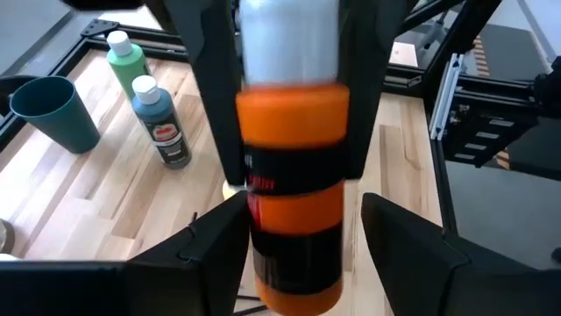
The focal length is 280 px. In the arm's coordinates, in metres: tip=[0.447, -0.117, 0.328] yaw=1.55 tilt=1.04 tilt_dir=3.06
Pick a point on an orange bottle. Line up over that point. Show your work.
Orange bottle: pixel (294, 188)
Going straight down, the gripper lands at: (308, 209)
Error right in the image ≈ -0.010 m
Error up in the image ≈ -0.011 m (as if seen from straight overhead; perspective puts the point's pixel above the landing spot)
Image right, in the arm's axes = (cos(yaw), sin(yaw)) = (cos(1.55), sin(1.55)) = (0.021, 1.000)
Image up, in the arm's axes = (-sin(yaw), cos(yaw)) = (-1.000, 0.021)
Move = error right · image right + error up · image up = -0.010 · (0.021, 1.000) + (-0.011) · (-1.000, 0.021) = (0.011, -0.010) m
Goal = tip + move = (0.447, -0.117) + (0.011, -0.010) = (0.458, -0.127) m
Length of the move = √(0.011² + (-0.010)²) = 0.015 m
Lined up before the move (within 0.02 m)? 0.015 < 0.02, so yes
